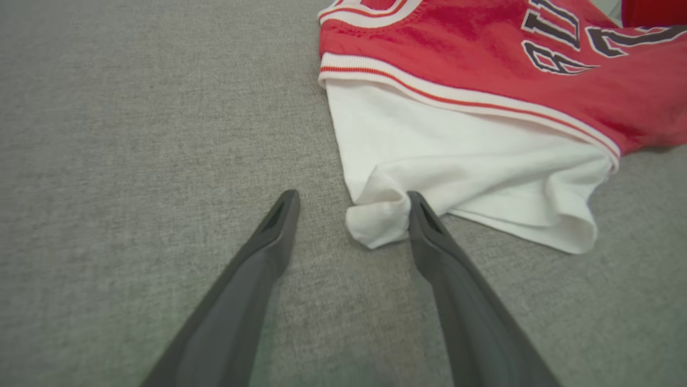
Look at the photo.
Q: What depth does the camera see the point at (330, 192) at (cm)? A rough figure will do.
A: 11 centimeters
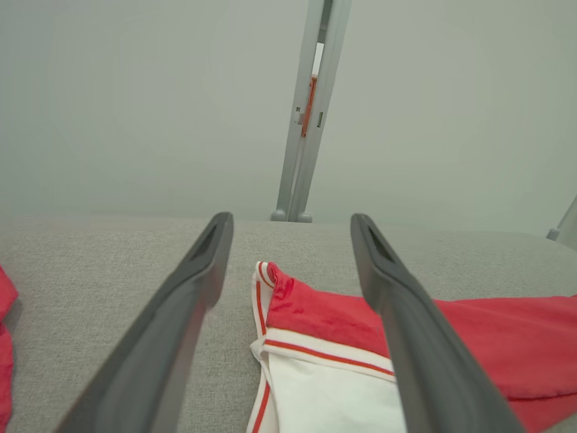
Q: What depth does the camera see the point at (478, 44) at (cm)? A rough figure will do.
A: 66 centimeters
